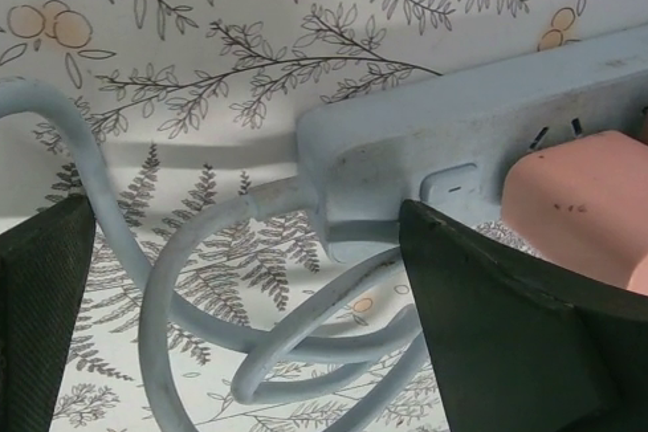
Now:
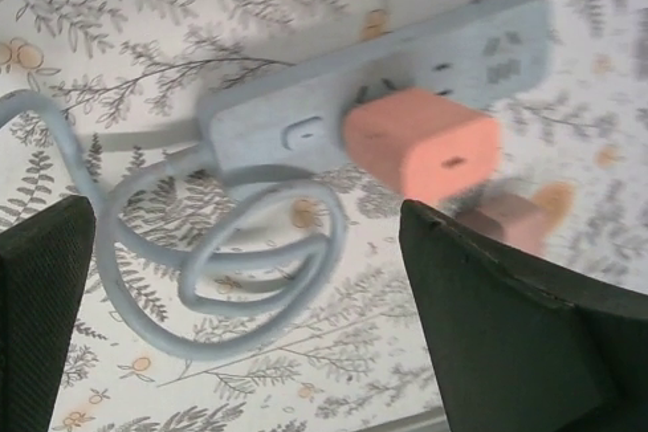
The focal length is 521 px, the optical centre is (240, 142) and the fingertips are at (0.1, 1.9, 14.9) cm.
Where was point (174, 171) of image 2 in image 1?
[258, 213]
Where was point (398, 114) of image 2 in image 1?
[609, 180]
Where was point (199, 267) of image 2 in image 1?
[267, 367]
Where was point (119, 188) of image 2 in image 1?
[182, 234]
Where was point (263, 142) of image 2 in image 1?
[393, 192]
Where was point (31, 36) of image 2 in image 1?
out of view
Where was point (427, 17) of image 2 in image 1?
[629, 25]
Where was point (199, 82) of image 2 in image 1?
[308, 87]
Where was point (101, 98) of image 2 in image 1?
[169, 98]
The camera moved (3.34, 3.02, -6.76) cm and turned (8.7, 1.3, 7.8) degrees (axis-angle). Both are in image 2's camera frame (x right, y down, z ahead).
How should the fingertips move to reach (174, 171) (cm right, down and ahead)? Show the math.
Same point in image 1: (258, 213)
Lens distortion: small
Without the rotation = (258, 213) rotated by (-8.7, -1.3, -7.8) degrees = (262, 293)
Shift in y = 293 - 171 = 122 px
Pixels from centre = 293 - 142 = 151 px
Depth = (focal length * move down - pixels from centre * move ahead) / shift = (521 * 3.02 - 151 * (-6.76)) / 122 = (1573.42 - (-1020.76)) / 122 = 2594.18 / 122 = 21.3 cm
Right of the camera = (x - centre x) * depth / focal length = (174 - 240) * 21.3 / 521 = -2.7 cm
Down from the camera = (y - centre y) * depth / focal length = (171 - 142) * 21.3 / 521 = 1.2 cm
Offset = (right, down, depth) - fingertips = (-2.7, 1.2, 21.3) - (0.1, 1.9, 14.9) = (-2.8, -0.7, 6.4) cm
Between the fingers? no
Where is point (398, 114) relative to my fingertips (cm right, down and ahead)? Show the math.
Same point in image 1: (609, 180)
Lens distortion: small
Without the rotation = (609, 180) rotated by (-8.7, -1.3, -7.8) degrees = (604, 209)
Shift in x = 604 - 398 = 206 px
Pixels from centre = 604 - 240 = 364 px
Depth = (focal length * move right - pixels from centre * move ahead) / shift = (521 * 3.34 - 364 * (-6.76)) / 206 = (1740.14 - (-2460.64)) / 206 = 4200.78 / 206 = 20.4 cm
Right of the camera = (x - centre x) * depth / focal length = (398 - 240) * 20.4 / 521 = 6.2 cm
Down from the camera = (y - centre y) * depth / focal length = (114 - 142) * 20.4 / 521 = -1.1 cm
Offset = (right, down, depth) - fingertips = (6.2, -1.1, 20.4) - (0.1, 1.9, 14.9) = (6.1, -3.0, 5.5) cm
Between the fingers? no
